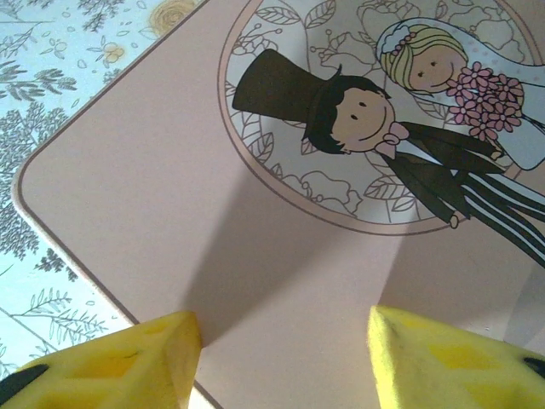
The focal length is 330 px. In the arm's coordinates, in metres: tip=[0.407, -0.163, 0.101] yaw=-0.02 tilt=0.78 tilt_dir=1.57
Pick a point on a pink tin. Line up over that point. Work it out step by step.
Pink tin: pixel (171, 214)
Where the gripper would land: (281, 326)
Gap right in the picture ≈ -0.035 m
Gap up in the picture ≈ 0.034 m
Picture right, in the arm's axes = (cos(yaw), sin(yaw)) = (cos(-0.02), sin(-0.02)) = (1.000, -0.020)
Picture up, in the arm's axes = (-sin(yaw), cos(yaw)) = (0.020, 1.000)
Move = gap right × picture right + gap up × picture up = -0.035 × (1.000, -0.020) + 0.034 × (0.020, 1.000) = (-0.034, 0.035) m
New position = tip + move = (0.407, -0.163) + (-0.034, 0.035) = (0.373, -0.128) m
Distance to move = √((-0.034)² + 0.035²) = 0.049 m
Lined up before the move (within 0.02 m)? 0.049 ≥ 0.02, so no
